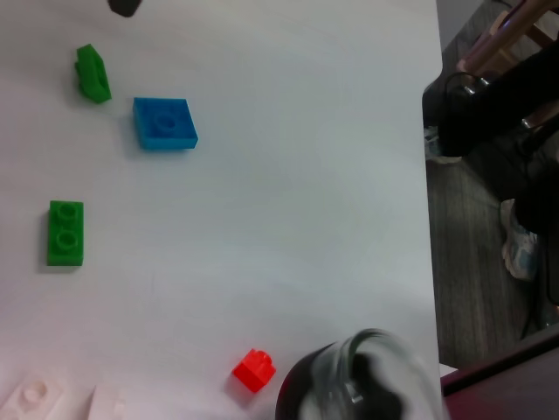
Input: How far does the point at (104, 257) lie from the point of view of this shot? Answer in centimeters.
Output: 26.8 centimeters
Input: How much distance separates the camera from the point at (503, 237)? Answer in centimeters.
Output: 152.7 centimeters
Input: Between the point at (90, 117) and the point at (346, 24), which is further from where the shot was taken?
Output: the point at (346, 24)
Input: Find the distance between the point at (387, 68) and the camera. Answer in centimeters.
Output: 45.0 centimeters
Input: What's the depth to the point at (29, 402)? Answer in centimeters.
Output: 21.5 centimeters
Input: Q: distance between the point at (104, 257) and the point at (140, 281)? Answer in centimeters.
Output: 2.1 centimeters
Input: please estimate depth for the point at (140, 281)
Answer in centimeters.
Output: 26.8 centimeters
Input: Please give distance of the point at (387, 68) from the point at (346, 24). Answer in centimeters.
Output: 5.4 centimeters
